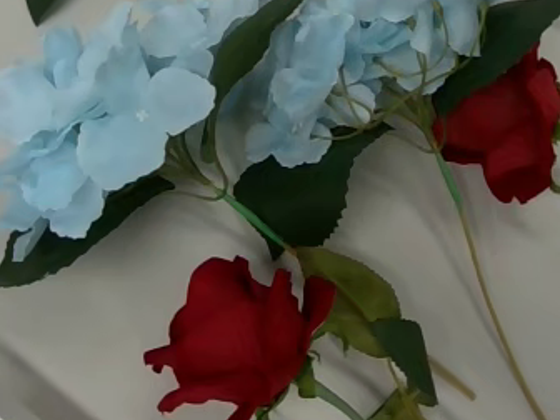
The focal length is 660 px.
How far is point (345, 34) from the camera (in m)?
0.302
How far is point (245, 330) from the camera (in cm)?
28.9
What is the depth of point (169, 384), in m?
0.347
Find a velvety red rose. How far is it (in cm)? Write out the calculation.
Pixel: (235, 347)
Edges: (180, 309), (294, 378)
Size in pixels = √((294 - 180)² + (378 - 309)²) = 133 px
True size ≈ 6.0 cm
Distance = focal length · true size / size in pixels = 660 · 6.0 / 133 = 29.8 cm
